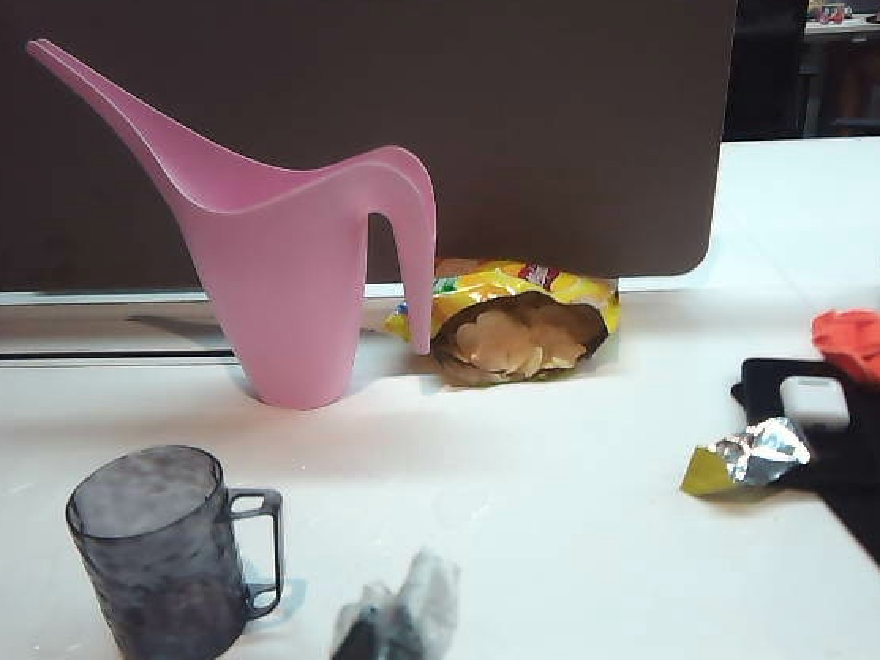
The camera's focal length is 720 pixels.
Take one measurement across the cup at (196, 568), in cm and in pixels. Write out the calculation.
Physical size ≈ 12.0 cm
Endpoints: (148, 448), (228, 648)
Apparent size = sqrt((228 - 148)^2 + (648 - 448)^2) = 215 px
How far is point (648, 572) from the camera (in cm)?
43.5
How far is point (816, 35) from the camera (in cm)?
353.0
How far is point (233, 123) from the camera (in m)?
0.751
